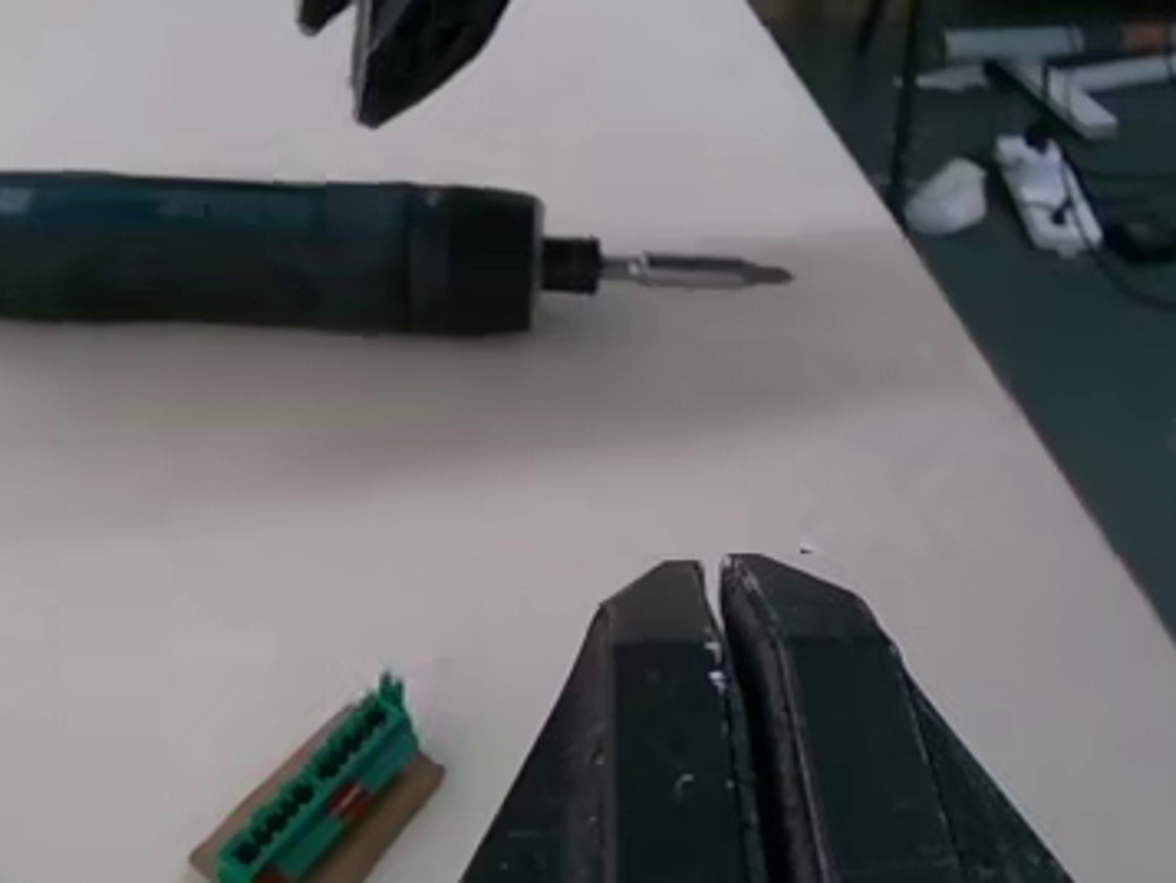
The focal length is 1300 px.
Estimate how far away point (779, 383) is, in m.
0.319
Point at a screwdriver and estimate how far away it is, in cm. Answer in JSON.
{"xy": [8, 245], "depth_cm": 30.4}
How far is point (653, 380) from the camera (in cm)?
31.7
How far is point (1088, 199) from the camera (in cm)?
158.3
